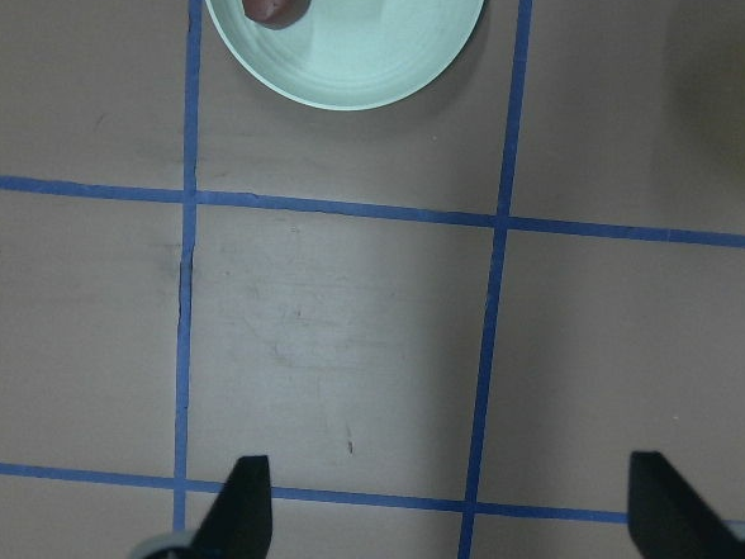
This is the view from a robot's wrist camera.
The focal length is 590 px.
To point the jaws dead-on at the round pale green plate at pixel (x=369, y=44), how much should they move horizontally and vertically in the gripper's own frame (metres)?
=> left 0.035 m; up 0.184 m
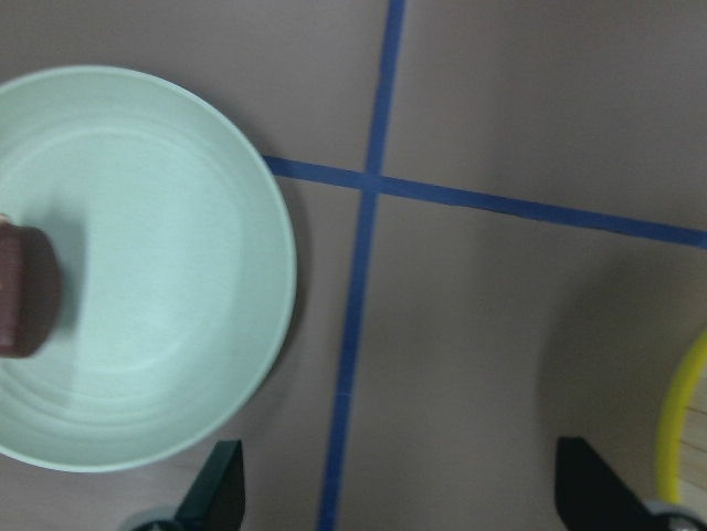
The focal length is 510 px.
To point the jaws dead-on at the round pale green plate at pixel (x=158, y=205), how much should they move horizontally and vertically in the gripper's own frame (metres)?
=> left 0.118 m; up 0.078 m
